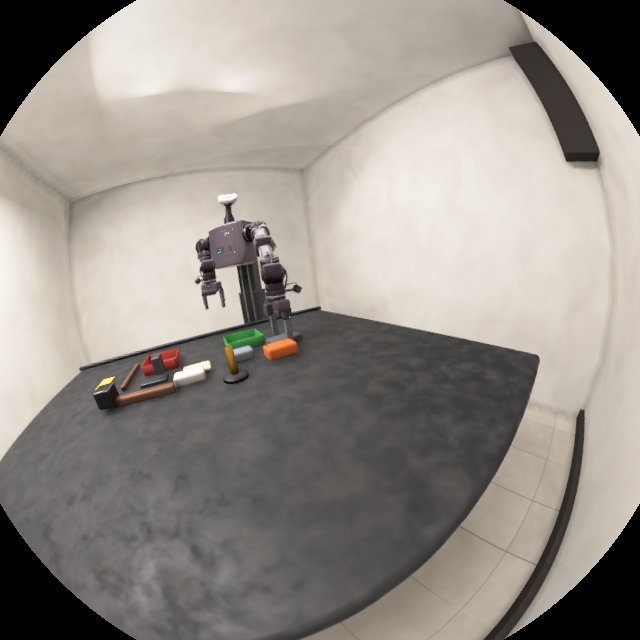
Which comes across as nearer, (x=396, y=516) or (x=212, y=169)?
(x=396, y=516)

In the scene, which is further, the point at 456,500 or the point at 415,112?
the point at 415,112

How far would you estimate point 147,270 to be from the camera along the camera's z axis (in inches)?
79.18

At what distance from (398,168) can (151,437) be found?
2244 millimetres

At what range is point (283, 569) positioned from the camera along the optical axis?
10.3 centimetres

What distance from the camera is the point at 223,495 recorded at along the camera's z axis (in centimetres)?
18.9

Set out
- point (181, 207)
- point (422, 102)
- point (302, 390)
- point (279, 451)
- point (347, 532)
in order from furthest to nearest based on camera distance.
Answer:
point (181, 207) > point (422, 102) > point (302, 390) > point (279, 451) > point (347, 532)

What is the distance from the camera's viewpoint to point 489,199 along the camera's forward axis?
102.8cm

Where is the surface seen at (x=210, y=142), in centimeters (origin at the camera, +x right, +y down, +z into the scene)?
(-112.7, -182.7, 157.4)

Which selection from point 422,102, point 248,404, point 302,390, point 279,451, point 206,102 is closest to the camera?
point 279,451

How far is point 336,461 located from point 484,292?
5.181 ft

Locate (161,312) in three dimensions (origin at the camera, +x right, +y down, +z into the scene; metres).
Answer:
(-1.881, -0.089, 2.174)

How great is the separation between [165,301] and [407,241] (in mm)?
2665

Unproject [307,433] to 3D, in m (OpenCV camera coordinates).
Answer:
(-0.019, 0.170, 0.302)

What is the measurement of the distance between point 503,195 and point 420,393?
1496 millimetres

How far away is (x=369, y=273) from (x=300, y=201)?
1590mm

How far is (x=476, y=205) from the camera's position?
3.700 feet

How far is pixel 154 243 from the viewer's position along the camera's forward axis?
2003 mm

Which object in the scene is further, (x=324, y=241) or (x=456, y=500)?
(x=324, y=241)

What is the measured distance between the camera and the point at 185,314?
2.339m

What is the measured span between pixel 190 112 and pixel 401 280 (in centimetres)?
242.5

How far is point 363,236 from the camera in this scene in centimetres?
219.2

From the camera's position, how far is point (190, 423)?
0.331 meters
